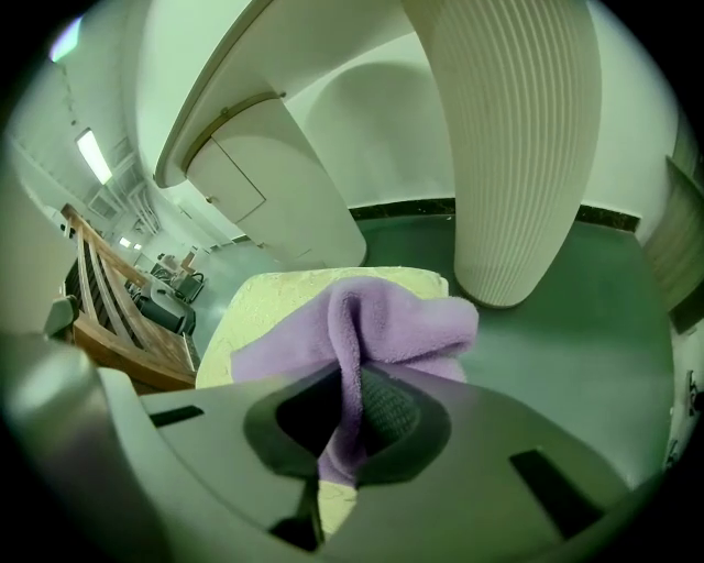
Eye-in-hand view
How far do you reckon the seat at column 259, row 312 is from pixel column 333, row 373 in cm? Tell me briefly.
The distance from the seat at column 259, row 312 to pixel column 333, row 373 is 16.3 centimetres.
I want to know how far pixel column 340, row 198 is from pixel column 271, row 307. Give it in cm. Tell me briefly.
Measured point to point, pixel column 340, row 198 and pixel column 271, row 307 are 55.0 centimetres apart.
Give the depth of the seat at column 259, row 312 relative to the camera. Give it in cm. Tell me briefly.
The range from the camera to the seat at column 259, row 312 is 20.5 centimetres.
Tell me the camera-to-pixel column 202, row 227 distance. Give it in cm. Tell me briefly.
Seen from the camera, pixel column 202, row 227 lies at a depth of 238.2 centimetres.
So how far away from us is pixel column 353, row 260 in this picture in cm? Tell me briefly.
The range from the camera to pixel column 353, row 260 is 71.2 centimetres.
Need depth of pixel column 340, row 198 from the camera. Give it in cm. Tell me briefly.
Measured from the camera, pixel column 340, row 198 is 61.8 centimetres away.
